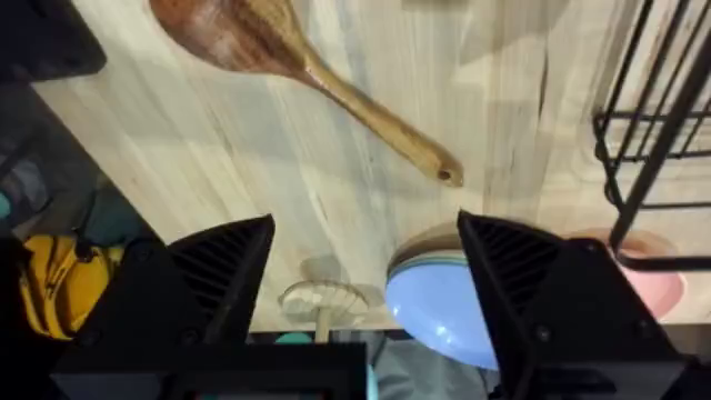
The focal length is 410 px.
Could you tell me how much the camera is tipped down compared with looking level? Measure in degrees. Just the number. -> 43
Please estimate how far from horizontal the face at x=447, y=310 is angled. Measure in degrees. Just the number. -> 8
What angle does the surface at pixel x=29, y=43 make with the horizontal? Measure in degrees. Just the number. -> 2
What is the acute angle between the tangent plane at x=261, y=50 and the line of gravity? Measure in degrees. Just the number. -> 82
